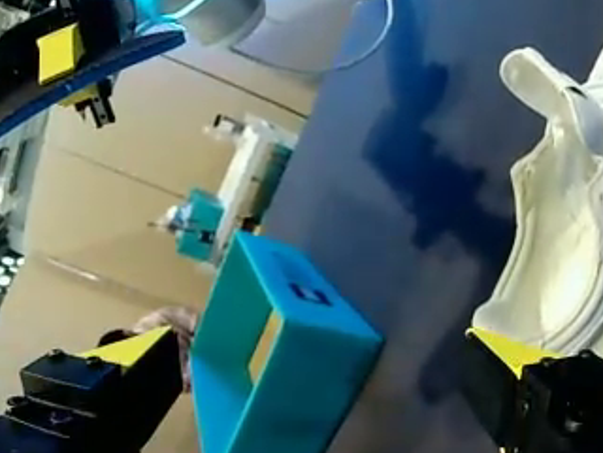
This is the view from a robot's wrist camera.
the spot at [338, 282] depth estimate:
64 centimeters
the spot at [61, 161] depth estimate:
216 centimeters
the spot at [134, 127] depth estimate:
217 centimeters
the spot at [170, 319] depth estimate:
177 centimeters
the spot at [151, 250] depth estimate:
254 centimeters
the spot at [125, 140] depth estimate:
219 centimeters
